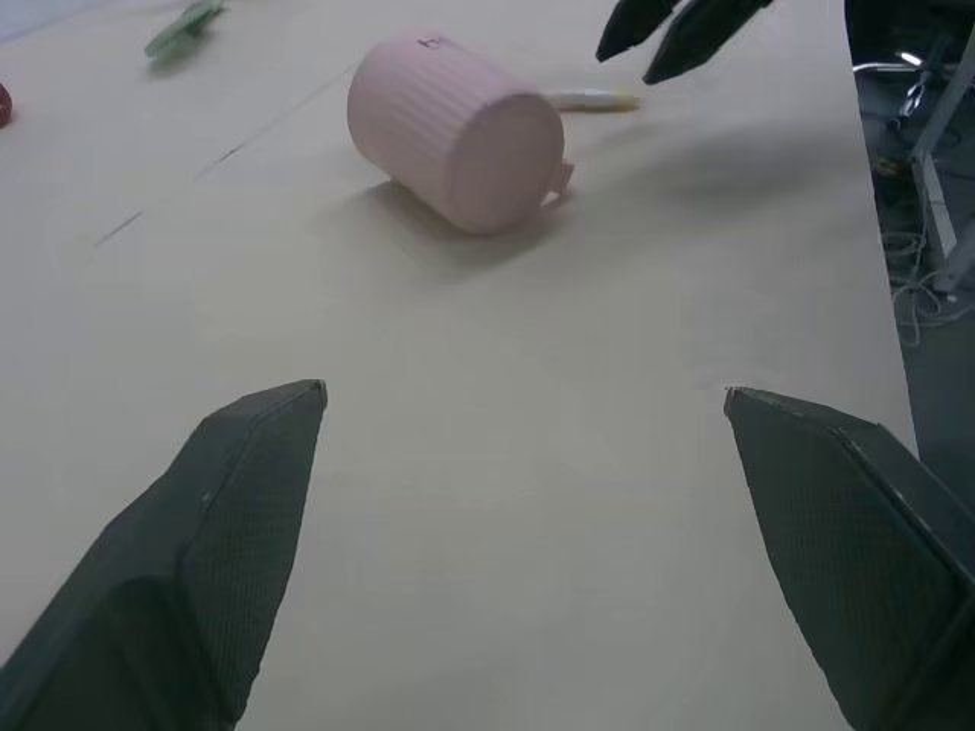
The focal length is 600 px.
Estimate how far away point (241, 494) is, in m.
0.068
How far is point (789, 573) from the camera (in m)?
0.079
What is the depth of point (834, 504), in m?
0.072
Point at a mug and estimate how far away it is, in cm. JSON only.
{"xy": [453, 134], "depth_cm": 24.8}
